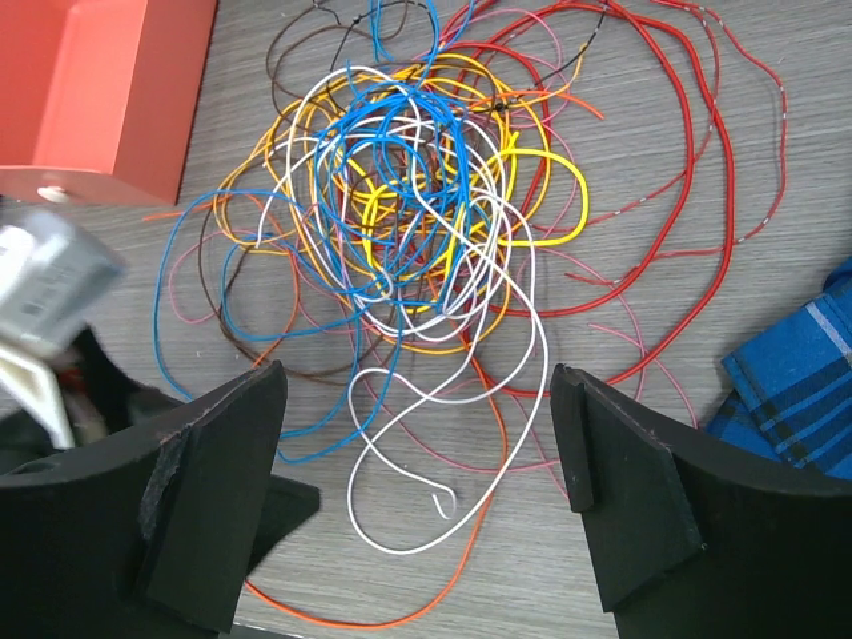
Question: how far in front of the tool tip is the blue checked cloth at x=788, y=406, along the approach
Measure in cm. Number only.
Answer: 3.5

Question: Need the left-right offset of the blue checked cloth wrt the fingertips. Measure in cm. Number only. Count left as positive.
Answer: -16.2

